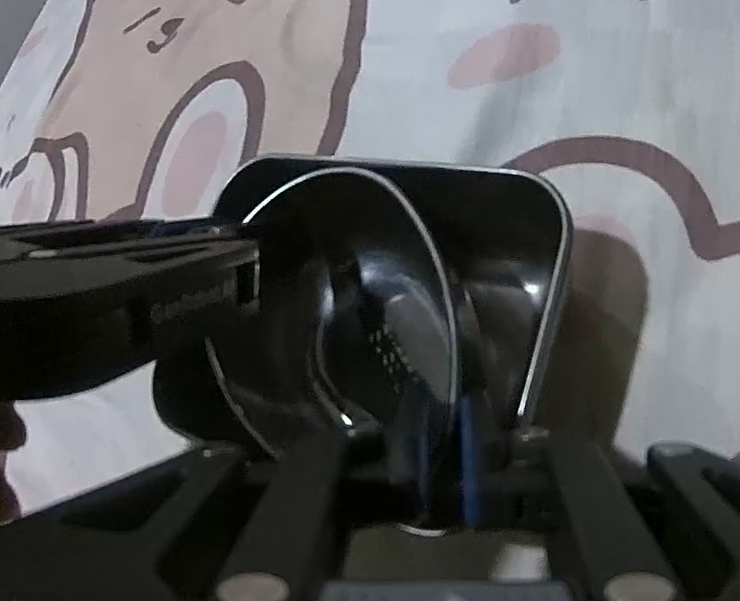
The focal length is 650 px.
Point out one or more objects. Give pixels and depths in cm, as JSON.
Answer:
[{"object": "black bowl", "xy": [359, 309], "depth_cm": 20.7}, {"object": "black square dish", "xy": [535, 256], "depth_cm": 19.3}]

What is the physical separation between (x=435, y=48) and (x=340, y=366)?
158 mm

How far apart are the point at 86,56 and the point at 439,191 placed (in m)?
0.400

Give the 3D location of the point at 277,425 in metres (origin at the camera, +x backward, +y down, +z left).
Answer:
(-0.202, 0.039, 0.029)

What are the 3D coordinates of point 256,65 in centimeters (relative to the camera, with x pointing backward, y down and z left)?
(-34.1, -12.8, 6.5)

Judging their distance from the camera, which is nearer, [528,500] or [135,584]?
[135,584]

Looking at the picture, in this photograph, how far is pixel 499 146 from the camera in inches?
9.73

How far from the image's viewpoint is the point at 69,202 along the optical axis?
0.395 metres

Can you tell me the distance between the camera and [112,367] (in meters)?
0.123

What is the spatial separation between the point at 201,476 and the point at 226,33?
1.125ft

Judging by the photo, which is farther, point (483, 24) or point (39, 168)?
point (39, 168)

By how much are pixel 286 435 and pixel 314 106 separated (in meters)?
0.172

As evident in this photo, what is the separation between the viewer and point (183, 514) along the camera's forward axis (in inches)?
2.92

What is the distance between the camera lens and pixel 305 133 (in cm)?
30.3

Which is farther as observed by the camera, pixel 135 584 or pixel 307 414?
pixel 307 414

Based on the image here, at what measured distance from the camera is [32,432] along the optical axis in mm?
344

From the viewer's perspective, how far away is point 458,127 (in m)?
0.259

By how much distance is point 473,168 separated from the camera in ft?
0.581
